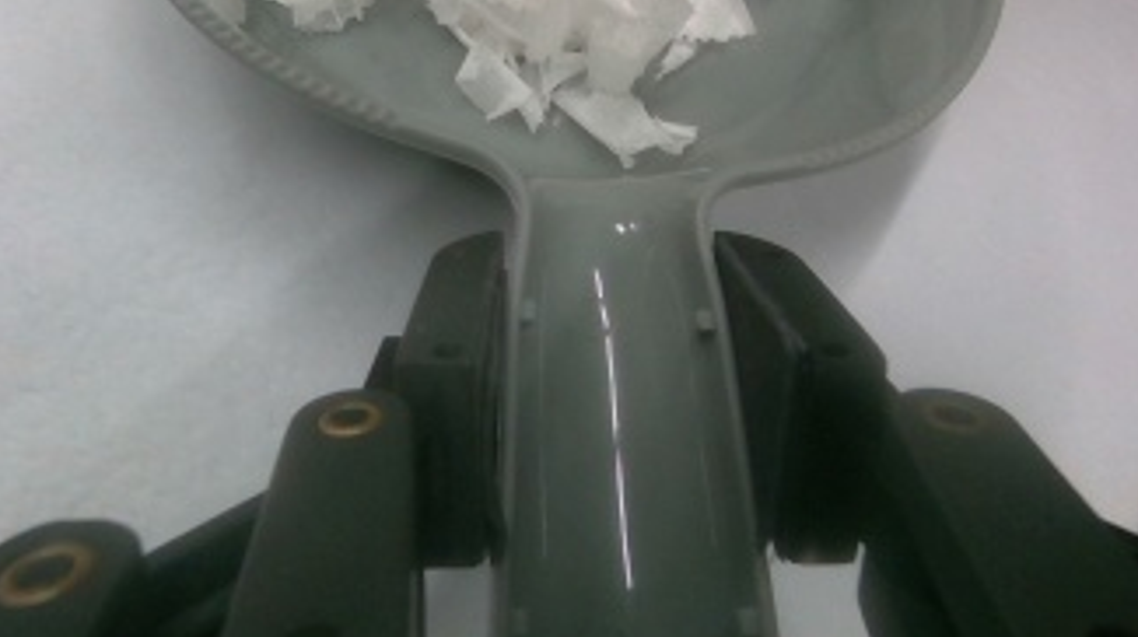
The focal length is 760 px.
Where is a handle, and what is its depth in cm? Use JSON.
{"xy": [632, 565], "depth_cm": 7.4}
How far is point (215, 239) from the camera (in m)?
0.133
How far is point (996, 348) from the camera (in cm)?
15.2
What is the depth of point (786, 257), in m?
0.094
